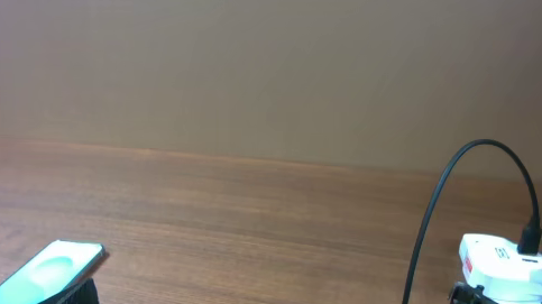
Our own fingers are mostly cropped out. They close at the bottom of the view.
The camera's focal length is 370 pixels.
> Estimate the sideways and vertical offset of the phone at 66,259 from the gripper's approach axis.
left by 0.220 m, down by 0.174 m
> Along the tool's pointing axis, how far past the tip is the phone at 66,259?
~0.234 m
